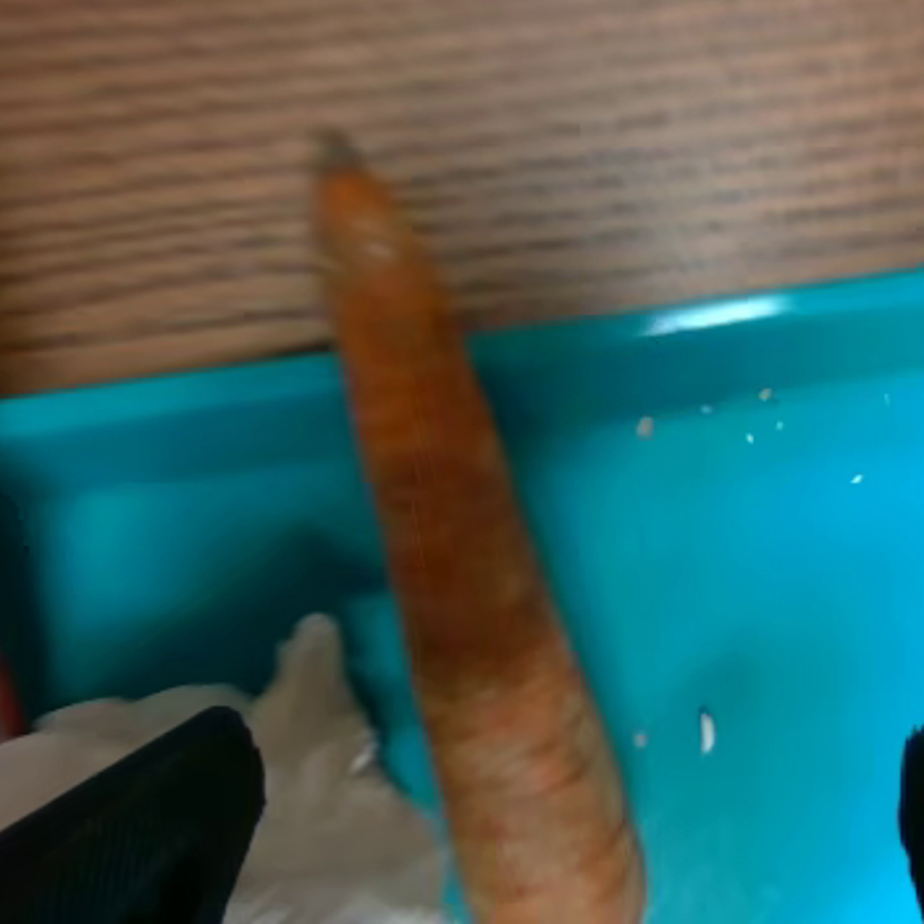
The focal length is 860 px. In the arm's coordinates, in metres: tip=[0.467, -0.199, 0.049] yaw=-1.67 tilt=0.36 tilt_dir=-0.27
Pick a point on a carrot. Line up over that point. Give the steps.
Carrot: at (523, 762)
Where the gripper would land: (565, 687)
Offset right in the picture ~ -0.005 m
Offset up in the picture ~ -0.010 m
Picture right, in the arm's axes = (cos(yaw), sin(yaw)) = (cos(-1.67), sin(-1.67)) = (-0.099, -0.995)
Picture up, in the arm's axes = (-sin(yaw), cos(yaw)) = (0.995, -0.099)
Move = offset right * picture right + offset up * picture up = -0.005 * (-0.099, -0.995) + (-0.010) * (0.995, -0.099) = (-0.009, 0.006) m
New position = tip + move = (0.467, -0.199) + (-0.009, 0.006) = (0.458, -0.193) m
Length of the move = sqrt((-0.009)**2 + 0.006**2) = 0.011 m
Lined up to begin with (within 0.02 m)? 0.011 < 0.02, so yes
